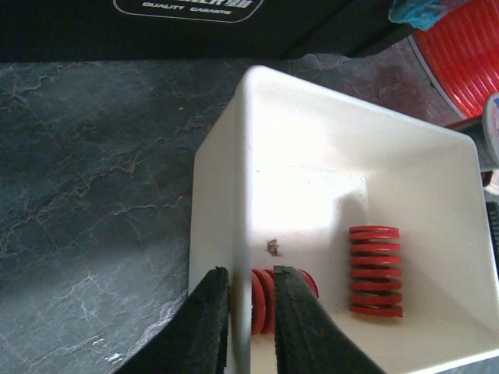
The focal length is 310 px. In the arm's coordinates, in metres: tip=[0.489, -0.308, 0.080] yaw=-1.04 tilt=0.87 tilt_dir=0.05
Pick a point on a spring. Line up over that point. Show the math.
Spring: at (375, 296)
Going straight down, the gripper lands at: (256, 297)
Gap right in the picture ≈ 0.094 m
Gap up in the picture ≈ -0.003 m
Picture right, in the arm's axes = (cos(yaw), sin(yaw)) = (cos(-1.04), sin(-1.04)) = (0.506, -0.862)
Picture up, in the arm's axes = (-sin(yaw), cos(yaw)) = (0.862, 0.506)
Move = gap right * picture right + gap up * picture up = 0.094 * (0.506, -0.862) + (-0.003) * (0.862, 0.506) = (0.045, -0.083) m
Goal = tip + move = (0.489, -0.308) + (0.045, -0.083) = (0.534, -0.391) m
Distance to move = sqrt(0.045^2 + (-0.083)^2) = 0.094 m
Already lined up (within 0.02 m)? 0.094 >= 0.02, so no
